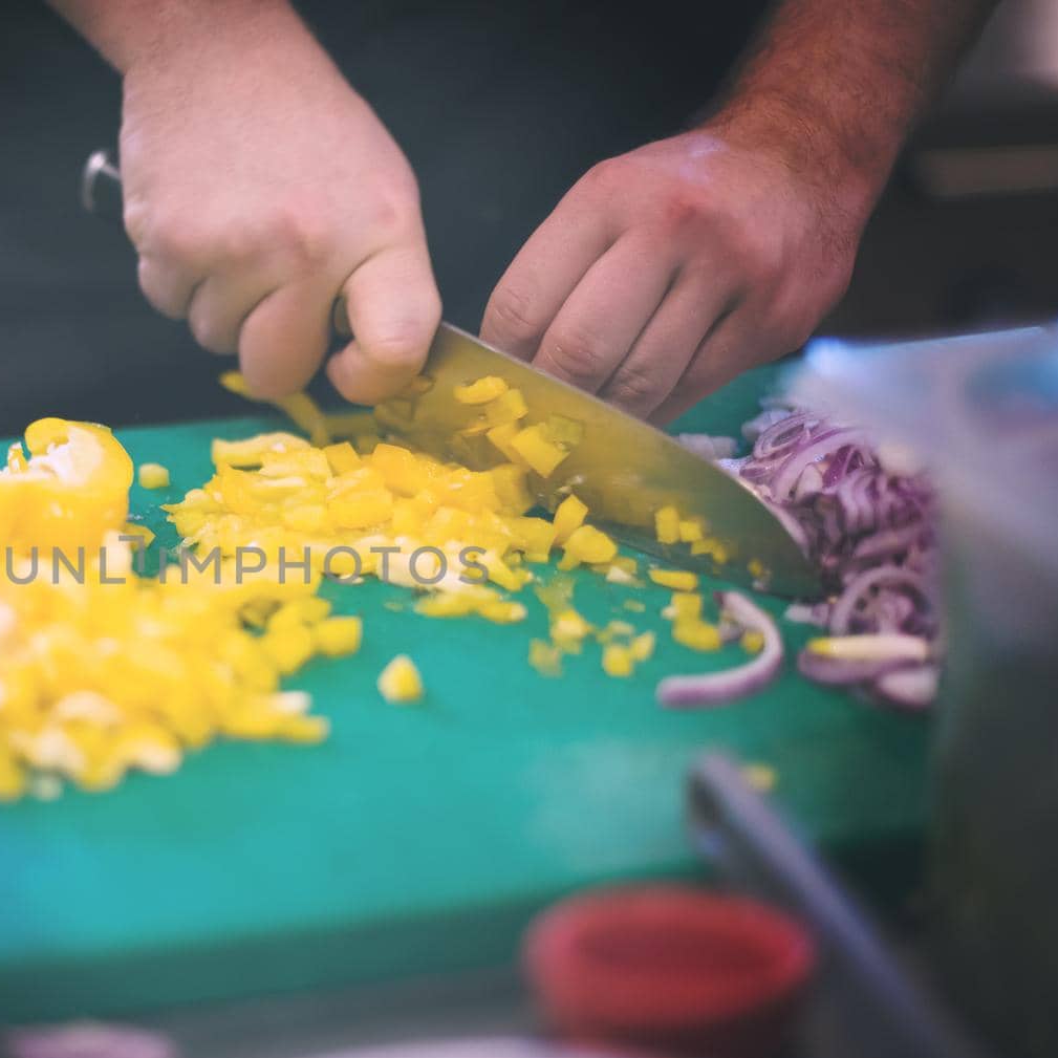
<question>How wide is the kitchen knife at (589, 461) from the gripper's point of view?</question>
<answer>1.7in.</answer>
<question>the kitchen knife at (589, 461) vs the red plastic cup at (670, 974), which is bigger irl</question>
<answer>The kitchen knife.</answer>
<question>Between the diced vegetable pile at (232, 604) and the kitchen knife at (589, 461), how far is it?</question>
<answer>6.6in.</answer>
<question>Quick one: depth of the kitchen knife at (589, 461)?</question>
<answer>33.2in.</answer>
